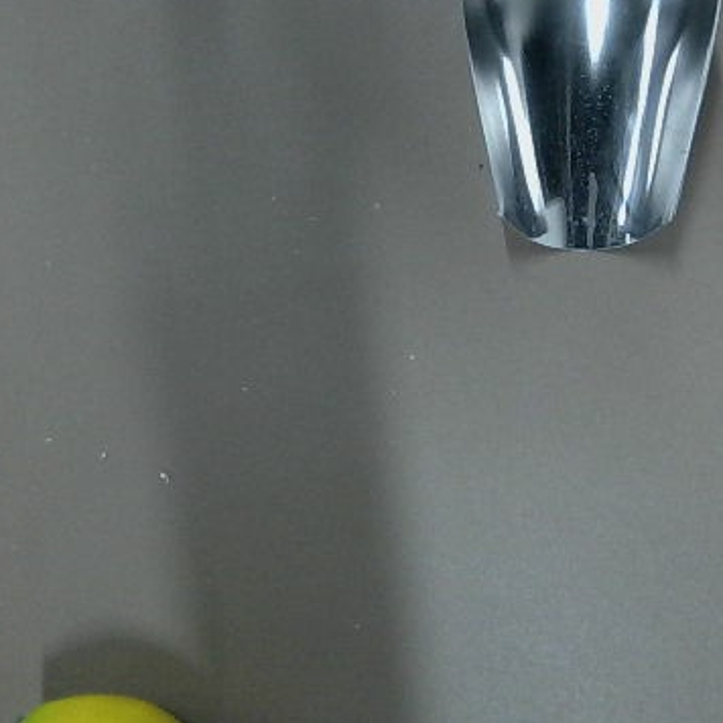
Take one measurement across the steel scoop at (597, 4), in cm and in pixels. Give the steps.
True size ~ 9.6 cm
Endpoints: (464, 4), (719, 4)
Size in pixels = 719 - 464 = 255 px
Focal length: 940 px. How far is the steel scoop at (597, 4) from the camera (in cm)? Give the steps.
Depth = focal length * true size / size in pixels = 940 * 9.6 / 255 = 35.4 cm
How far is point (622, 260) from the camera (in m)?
0.384
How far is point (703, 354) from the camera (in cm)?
38.1
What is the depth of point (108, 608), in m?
0.388
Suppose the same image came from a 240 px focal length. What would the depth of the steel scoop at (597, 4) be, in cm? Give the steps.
Depth = focal length * true size / size in pixels = 240 * 9.6 / 255 = 9.0 cm
